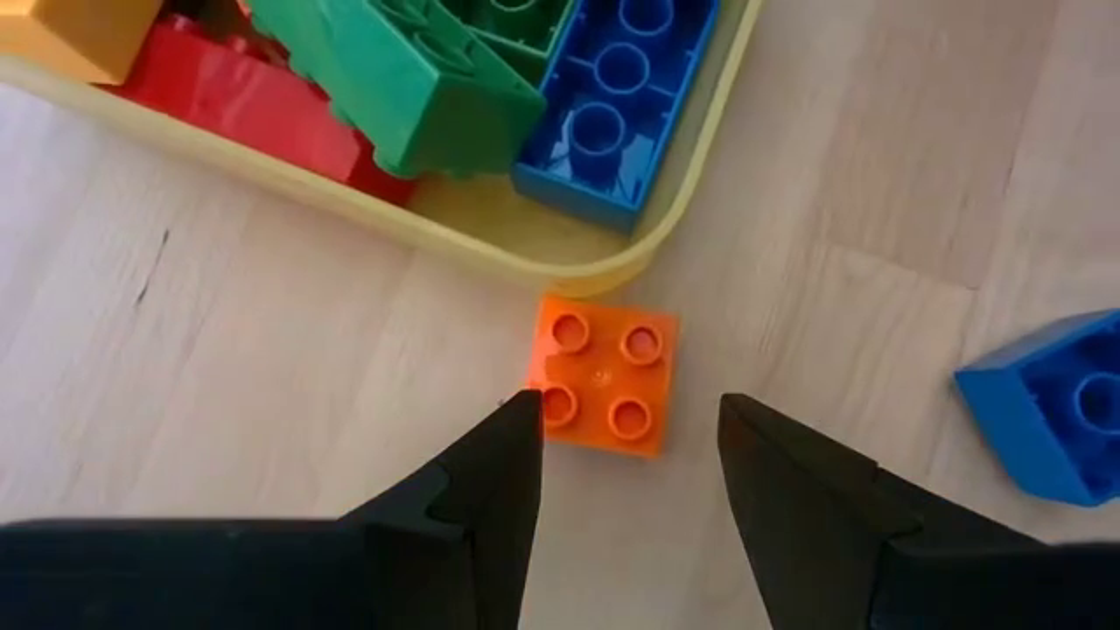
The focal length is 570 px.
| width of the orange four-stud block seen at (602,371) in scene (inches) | 1.2 |
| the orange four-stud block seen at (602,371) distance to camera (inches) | 4.8 |
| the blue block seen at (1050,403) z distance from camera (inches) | 4.9 |
